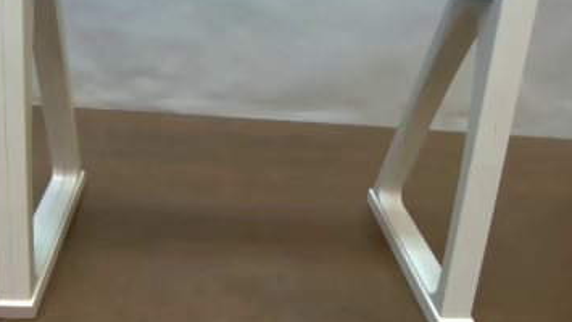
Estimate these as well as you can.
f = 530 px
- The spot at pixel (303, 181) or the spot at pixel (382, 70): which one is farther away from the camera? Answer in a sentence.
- When the spot at pixel (303, 181) and the spot at pixel (382, 70) are compared by camera distance, the farther is the spot at pixel (382, 70).
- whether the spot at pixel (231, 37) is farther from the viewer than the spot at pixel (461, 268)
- yes
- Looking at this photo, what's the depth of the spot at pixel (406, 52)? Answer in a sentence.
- In this image, the depth of the spot at pixel (406, 52) is roughly 64.5 centimeters.
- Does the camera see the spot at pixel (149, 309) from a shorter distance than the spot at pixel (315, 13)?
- yes
